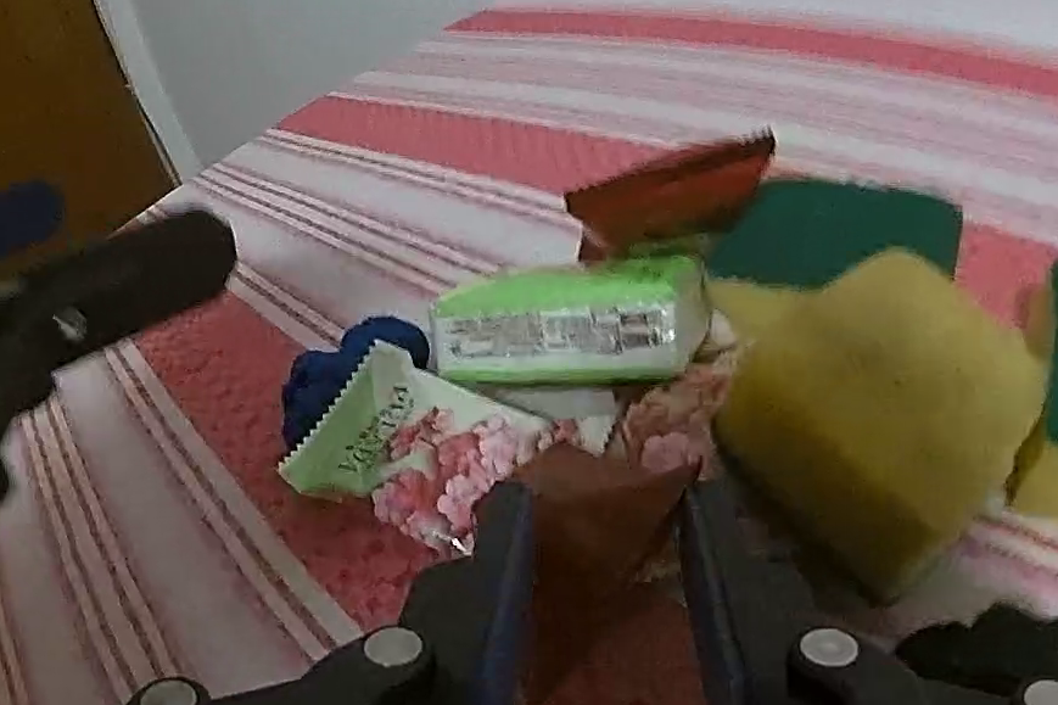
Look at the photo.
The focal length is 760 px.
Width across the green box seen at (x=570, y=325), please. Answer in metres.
0.030

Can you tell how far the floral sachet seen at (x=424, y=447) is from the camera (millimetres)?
174

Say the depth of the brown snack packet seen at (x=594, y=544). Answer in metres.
0.110

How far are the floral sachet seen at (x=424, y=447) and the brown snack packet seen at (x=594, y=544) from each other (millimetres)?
77

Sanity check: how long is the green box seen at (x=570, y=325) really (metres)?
0.072

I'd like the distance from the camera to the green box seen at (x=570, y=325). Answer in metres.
0.179

